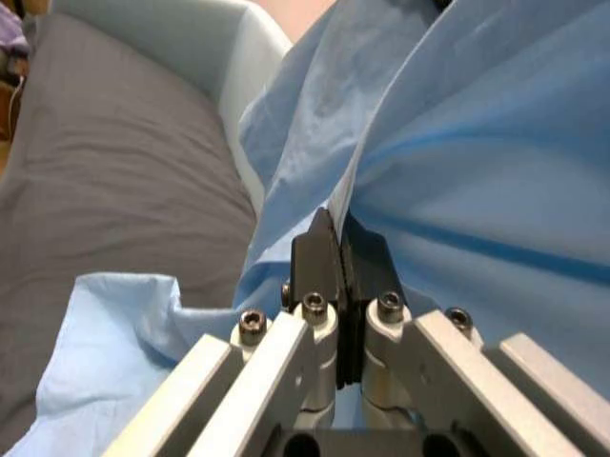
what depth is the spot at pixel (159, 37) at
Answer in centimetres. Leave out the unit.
121.7
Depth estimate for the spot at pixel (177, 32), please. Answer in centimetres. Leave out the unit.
123.7
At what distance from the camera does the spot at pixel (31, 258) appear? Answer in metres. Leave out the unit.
0.528
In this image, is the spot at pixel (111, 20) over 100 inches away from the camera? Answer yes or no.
No
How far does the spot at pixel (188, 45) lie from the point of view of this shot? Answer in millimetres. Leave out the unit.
1271
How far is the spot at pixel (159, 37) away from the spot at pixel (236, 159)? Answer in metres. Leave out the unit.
0.520
